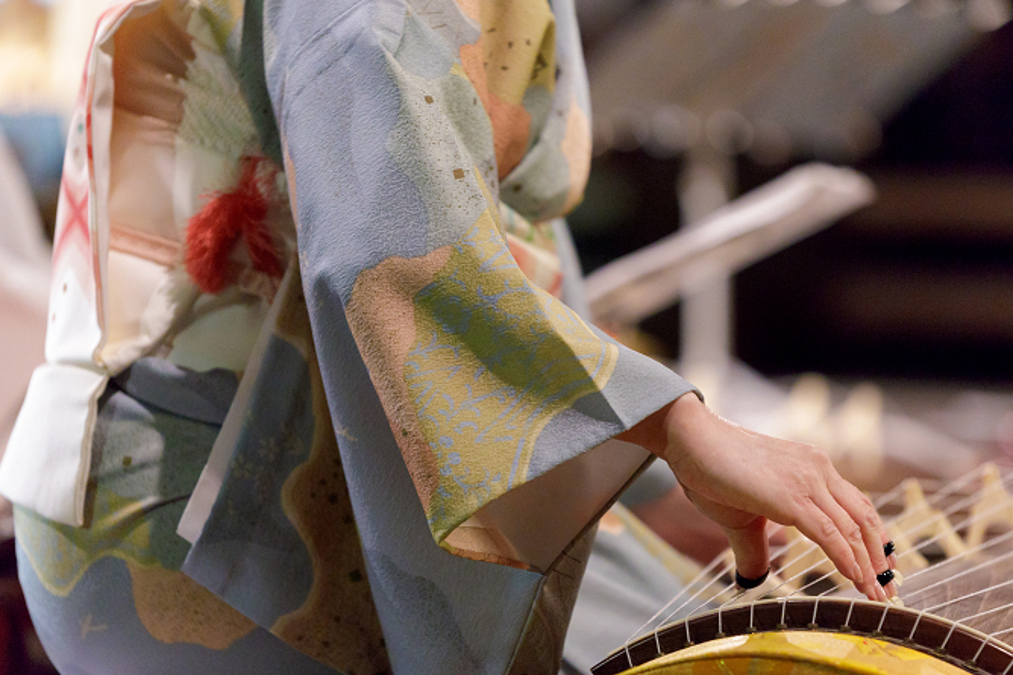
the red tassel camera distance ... 1014 millimetres
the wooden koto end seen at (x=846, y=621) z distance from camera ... 868 millimetres
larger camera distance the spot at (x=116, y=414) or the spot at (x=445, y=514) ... the spot at (x=116, y=414)
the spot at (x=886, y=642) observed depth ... 856 millimetres
